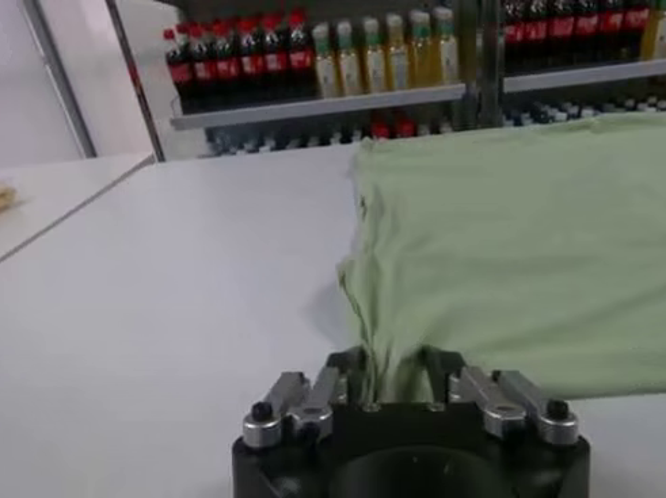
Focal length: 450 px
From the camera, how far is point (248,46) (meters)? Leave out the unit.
1.14
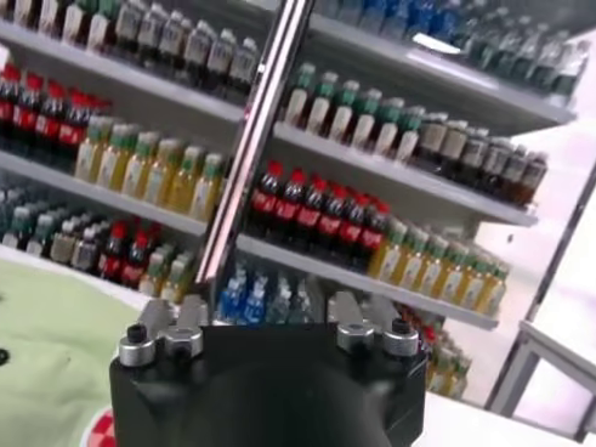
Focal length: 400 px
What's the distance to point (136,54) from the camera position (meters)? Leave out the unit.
1.16
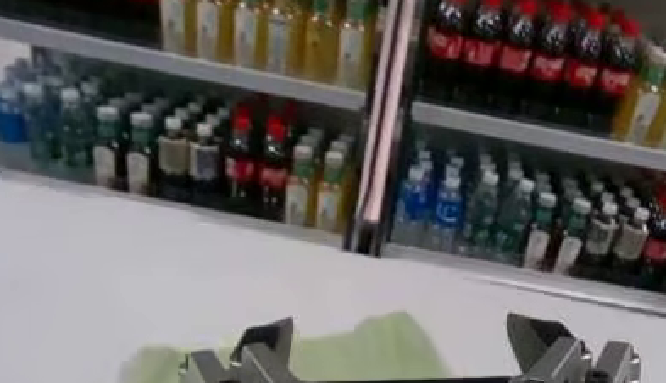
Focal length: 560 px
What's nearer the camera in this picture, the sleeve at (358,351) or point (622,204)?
sleeve at (358,351)
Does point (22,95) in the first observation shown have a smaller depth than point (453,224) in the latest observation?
No
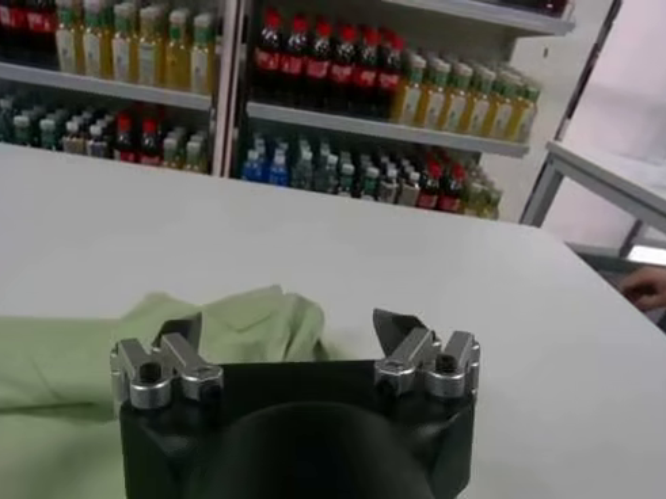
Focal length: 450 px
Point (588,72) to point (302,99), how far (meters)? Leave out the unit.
0.77
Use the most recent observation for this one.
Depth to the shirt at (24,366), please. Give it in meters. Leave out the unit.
0.25
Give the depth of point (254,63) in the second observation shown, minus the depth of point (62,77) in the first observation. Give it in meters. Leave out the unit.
-0.78
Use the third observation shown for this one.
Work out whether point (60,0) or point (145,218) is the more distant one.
point (60,0)
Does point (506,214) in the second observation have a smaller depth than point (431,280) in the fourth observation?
No
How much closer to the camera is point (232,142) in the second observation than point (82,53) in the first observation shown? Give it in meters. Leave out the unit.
0.51
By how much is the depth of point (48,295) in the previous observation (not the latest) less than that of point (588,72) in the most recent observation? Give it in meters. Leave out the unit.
0.90
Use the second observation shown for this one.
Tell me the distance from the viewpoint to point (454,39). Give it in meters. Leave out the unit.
1.28
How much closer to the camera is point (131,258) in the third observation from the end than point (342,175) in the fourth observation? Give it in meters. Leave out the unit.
0.21
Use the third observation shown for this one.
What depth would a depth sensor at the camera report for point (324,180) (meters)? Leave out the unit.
1.26
